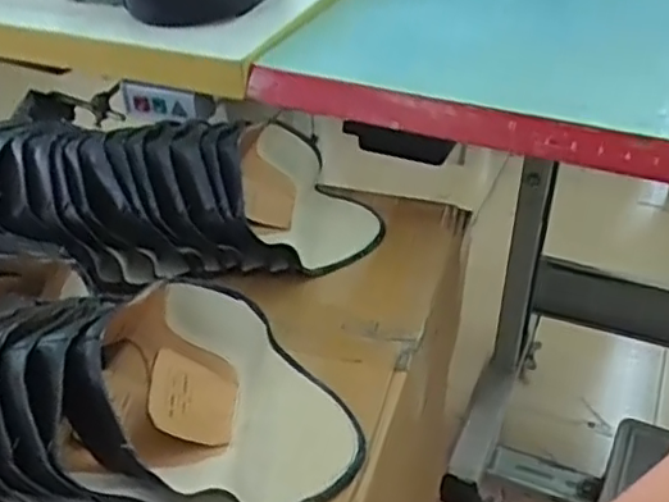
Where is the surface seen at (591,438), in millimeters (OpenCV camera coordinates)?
(459, 335, 1347)

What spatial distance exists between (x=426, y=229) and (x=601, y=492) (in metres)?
0.60

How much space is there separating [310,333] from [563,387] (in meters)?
0.95

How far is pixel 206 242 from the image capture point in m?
0.73

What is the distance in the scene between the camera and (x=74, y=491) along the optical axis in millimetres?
478

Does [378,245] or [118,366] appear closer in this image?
[118,366]

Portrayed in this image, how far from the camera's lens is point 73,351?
51.0cm

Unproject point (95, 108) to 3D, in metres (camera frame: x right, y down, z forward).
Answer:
(-0.355, -0.212, 1.119)

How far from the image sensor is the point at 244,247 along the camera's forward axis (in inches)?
28.84

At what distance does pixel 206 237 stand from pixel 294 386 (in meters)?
0.20

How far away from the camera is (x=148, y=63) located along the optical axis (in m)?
0.91

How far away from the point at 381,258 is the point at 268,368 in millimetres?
220

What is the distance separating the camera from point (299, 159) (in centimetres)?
84.2

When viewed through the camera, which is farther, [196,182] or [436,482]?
[436,482]

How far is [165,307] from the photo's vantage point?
58.6 centimetres

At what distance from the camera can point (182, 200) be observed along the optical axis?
2.420ft

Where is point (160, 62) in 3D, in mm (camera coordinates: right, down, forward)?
(-206, -223, 896)

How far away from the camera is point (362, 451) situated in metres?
0.57

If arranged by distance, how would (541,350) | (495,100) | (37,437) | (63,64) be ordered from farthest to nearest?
(495,100) > (541,350) > (63,64) > (37,437)

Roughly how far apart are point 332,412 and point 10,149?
43.9 cm

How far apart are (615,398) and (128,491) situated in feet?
4.01

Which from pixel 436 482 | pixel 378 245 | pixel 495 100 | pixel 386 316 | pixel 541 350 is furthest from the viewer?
pixel 495 100

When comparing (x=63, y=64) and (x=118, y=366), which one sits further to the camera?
(x=63, y=64)
